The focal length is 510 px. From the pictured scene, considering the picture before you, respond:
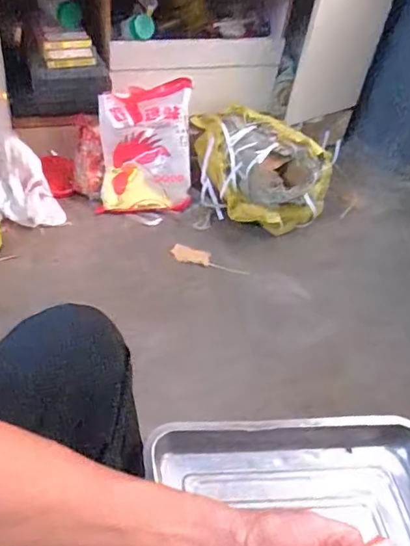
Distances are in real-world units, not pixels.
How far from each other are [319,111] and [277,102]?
0.491ft

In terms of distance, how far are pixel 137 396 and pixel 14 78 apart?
87.1 cm

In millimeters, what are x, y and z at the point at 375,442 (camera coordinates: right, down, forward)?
(196, 200, 623)

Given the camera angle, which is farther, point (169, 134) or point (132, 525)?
point (169, 134)

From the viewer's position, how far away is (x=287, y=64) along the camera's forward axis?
1.384 m

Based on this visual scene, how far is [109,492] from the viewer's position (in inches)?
13.61

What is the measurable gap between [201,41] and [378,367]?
895 mm

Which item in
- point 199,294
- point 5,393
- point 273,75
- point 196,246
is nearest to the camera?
point 5,393

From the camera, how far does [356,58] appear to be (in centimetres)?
146.0

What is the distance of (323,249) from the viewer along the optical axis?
1219 mm

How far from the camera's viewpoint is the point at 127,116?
1.262 metres

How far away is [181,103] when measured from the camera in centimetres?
120.6

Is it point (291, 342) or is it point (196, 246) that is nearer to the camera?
point (291, 342)

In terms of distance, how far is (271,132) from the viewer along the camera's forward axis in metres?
1.312

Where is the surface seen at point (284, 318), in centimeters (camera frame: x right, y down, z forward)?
(15.9, 9.5, 107.6)

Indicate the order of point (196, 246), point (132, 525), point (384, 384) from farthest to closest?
point (196, 246) → point (384, 384) → point (132, 525)

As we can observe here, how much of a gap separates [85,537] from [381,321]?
2.827 feet

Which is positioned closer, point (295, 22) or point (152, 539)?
point (152, 539)

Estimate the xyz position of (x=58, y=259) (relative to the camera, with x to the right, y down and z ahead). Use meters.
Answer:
(-0.362, -0.031, 1.202)

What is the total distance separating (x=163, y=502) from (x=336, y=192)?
1.226 metres

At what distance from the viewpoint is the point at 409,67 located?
1.499 meters

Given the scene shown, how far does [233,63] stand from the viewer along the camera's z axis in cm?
135.7

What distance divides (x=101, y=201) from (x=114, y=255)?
0.587 feet
